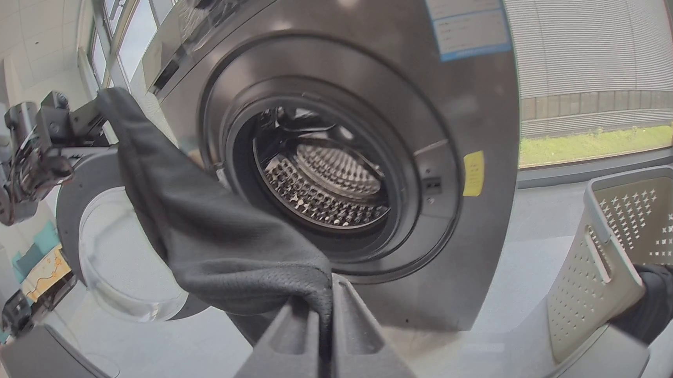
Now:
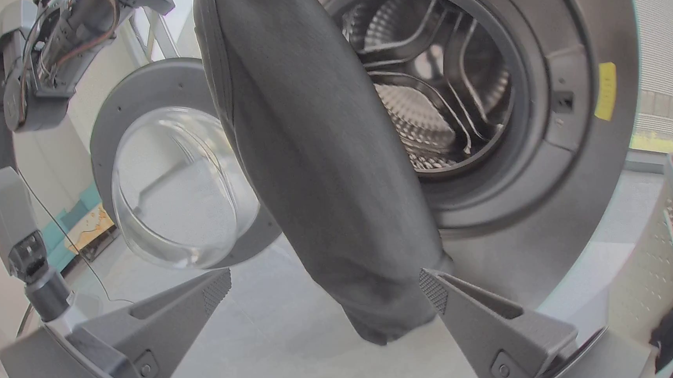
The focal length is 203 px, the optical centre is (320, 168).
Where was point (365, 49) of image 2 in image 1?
[296, 115]
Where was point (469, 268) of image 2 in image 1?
[391, 305]
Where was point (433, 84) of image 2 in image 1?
[354, 148]
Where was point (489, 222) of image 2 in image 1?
[394, 272]
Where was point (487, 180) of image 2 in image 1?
[380, 244]
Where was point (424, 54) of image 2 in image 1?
[342, 126]
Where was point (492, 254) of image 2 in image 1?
[406, 294]
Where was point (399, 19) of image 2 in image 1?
hidden
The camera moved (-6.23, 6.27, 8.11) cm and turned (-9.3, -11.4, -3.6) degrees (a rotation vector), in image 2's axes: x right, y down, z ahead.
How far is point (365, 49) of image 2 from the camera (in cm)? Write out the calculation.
Same point in image 1: (296, 115)
Lens distortion: too large to triangulate
Depth by eye ≈ 49.2 cm
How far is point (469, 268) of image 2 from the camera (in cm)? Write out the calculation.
Same point in image 1: (391, 305)
Lens distortion: too large to triangulate
Depth by eye ≈ 30.2 cm
